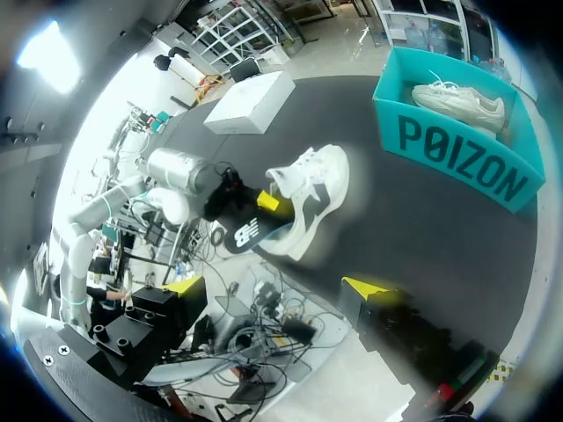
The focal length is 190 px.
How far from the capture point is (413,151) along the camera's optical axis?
0.303 metres

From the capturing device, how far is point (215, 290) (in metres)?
1.542

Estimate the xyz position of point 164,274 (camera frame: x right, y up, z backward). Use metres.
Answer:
(-1.560, -0.862, -2.172)

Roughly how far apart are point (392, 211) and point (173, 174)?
1.611ft

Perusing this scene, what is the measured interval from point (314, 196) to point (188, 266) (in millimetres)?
1954

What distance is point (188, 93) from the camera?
12.192 ft

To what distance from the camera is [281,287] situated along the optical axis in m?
1.097

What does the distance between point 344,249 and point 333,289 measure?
0.288 feet

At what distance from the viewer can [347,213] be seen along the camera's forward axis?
1.270 ft

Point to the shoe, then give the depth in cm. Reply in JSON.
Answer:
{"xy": [318, 186], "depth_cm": 36.4}

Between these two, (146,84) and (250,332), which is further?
(146,84)

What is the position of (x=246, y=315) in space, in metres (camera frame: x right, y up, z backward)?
(-0.186, -0.662, -1.070)

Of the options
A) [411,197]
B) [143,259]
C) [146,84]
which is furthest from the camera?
[146,84]

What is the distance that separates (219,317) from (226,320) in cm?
6.6

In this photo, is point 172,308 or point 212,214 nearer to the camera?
point 172,308

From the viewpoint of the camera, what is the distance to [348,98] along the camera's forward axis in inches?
19.10

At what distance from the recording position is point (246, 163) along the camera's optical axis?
64.0 centimetres

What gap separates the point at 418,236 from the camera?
0.928ft
